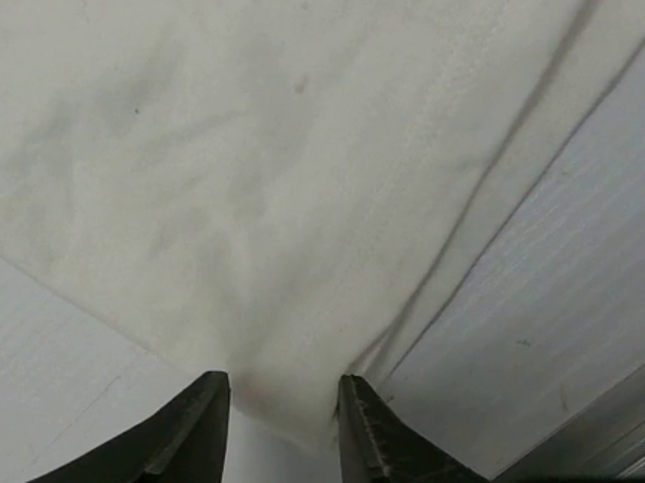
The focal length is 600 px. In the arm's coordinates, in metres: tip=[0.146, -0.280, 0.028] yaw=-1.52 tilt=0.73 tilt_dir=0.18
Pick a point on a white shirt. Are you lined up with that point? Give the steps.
White shirt: pixel (286, 165)
Where the gripper would land if lowered straight down: (291, 371)
Error right in the image ≈ 0.000 m
Error up in the image ≈ 0.056 m
Image right, in the arm's axes = (cos(yaw), sin(yaw)) = (cos(-1.52), sin(-1.52)) = (0.051, -0.999)
Image up, in the arm's axes = (-sin(yaw), cos(yaw)) = (0.999, 0.051)
Move = error right · image right + error up · image up = 0.000 · (0.051, -0.999) + 0.056 · (0.999, 0.051) = (0.056, 0.003) m
Goal = tip + move = (0.146, -0.280) + (0.056, 0.003) = (0.202, -0.277) m
Length of the move = √(0.056² + 0.003²) = 0.056 m
Lined up (within 0.02 m)? 0.056 ≥ 0.02, so no
